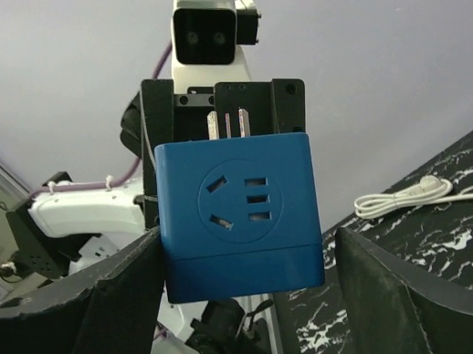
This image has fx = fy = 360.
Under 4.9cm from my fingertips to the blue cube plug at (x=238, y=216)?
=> yes
